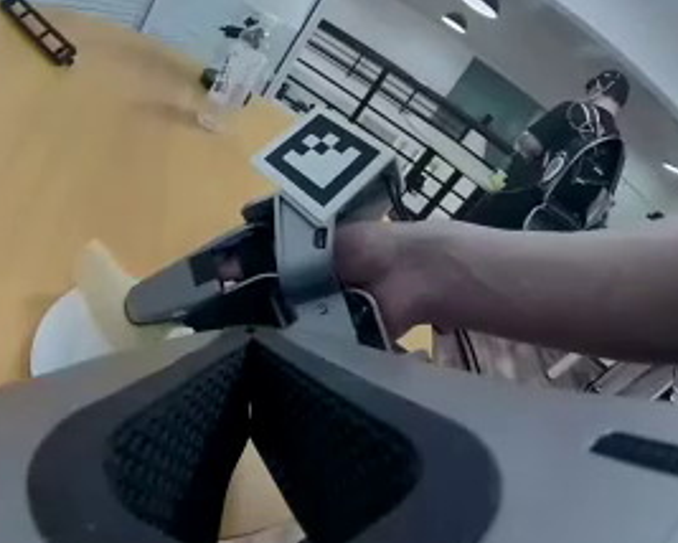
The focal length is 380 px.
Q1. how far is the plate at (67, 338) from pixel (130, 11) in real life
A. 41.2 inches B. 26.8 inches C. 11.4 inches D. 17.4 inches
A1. A.

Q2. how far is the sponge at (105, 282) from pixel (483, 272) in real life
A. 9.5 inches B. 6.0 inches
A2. A.

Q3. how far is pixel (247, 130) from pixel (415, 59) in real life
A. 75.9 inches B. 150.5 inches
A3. B.

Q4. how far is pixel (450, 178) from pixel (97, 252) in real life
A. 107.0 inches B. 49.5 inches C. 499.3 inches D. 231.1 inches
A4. A.

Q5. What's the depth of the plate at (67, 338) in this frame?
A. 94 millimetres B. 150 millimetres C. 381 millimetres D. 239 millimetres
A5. D.

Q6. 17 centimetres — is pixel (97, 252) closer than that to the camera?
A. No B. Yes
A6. A.

